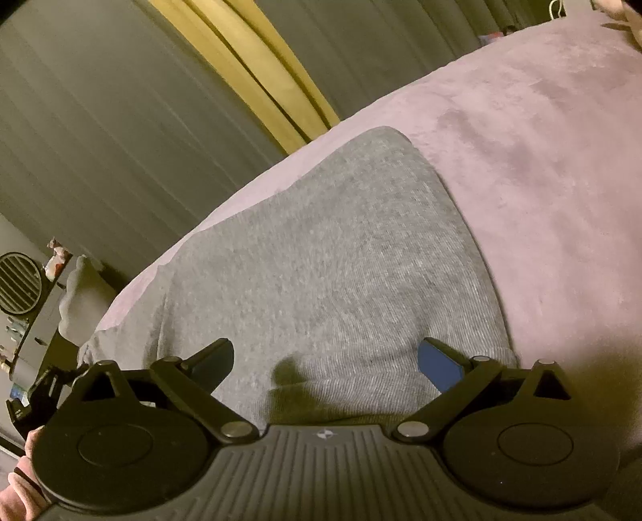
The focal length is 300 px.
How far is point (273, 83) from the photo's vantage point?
940 mm

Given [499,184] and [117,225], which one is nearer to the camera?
[499,184]

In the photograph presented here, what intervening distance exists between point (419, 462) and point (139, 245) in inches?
67.91

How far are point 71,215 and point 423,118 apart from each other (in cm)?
180.7

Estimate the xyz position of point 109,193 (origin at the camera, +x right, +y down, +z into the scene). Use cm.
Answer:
(-106.7, -41.1, 117.7)

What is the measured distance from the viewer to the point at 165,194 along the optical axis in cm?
123.4

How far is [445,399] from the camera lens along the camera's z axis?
69 mm

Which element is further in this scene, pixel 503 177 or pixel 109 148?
pixel 109 148

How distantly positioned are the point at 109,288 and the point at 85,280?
0.610ft

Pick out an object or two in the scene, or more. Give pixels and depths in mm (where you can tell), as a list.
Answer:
- round fan [18,281]
- blanket [541,160]: 170 mm
- pants [321,261]

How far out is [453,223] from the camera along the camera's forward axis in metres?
0.172

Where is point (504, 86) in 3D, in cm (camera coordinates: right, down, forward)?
(20.4, -21.5, 24.7)

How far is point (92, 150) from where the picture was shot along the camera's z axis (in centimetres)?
100.4

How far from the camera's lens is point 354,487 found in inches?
1.67

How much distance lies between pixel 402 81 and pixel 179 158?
95.8 centimetres

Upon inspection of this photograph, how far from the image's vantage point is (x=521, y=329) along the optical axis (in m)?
0.119

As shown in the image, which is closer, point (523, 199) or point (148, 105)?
point (523, 199)

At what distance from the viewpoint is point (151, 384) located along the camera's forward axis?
3.01 inches
